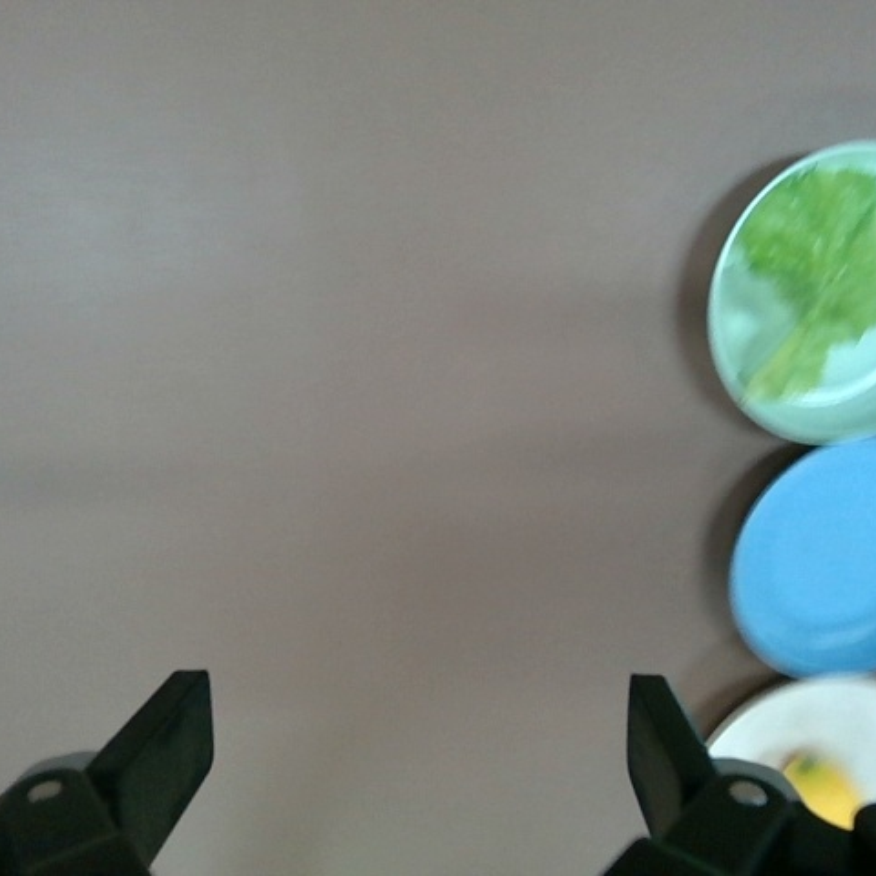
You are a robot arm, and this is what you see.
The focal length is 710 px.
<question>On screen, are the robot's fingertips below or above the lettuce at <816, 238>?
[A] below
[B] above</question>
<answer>A</answer>
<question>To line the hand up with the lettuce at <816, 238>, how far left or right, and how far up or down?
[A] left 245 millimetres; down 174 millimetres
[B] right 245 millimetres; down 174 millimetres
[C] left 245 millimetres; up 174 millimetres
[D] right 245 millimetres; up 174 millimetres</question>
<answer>D</answer>
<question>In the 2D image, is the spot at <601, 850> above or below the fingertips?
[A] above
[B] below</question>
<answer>B</answer>
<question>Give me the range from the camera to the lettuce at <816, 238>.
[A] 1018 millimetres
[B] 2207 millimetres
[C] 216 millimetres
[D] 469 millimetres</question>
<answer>D</answer>
